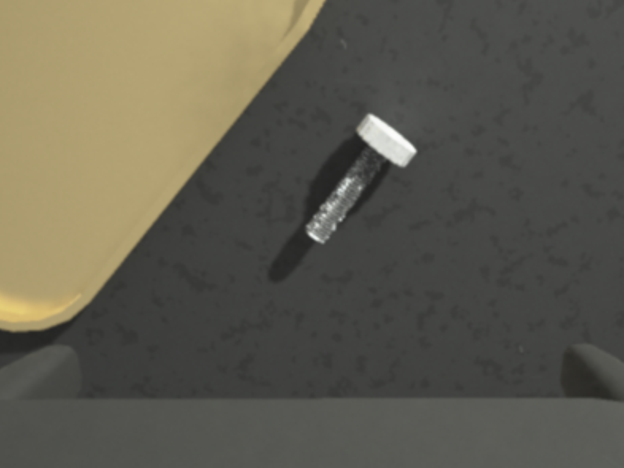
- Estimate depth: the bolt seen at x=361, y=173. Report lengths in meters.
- 0.256m
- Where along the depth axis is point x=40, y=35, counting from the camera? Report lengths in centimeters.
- 25.7cm
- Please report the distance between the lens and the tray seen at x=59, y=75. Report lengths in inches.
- 10.3in
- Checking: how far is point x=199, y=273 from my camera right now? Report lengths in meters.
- 0.290m
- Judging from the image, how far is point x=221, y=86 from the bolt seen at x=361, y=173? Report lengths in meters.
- 0.065m
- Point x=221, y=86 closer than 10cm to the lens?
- no
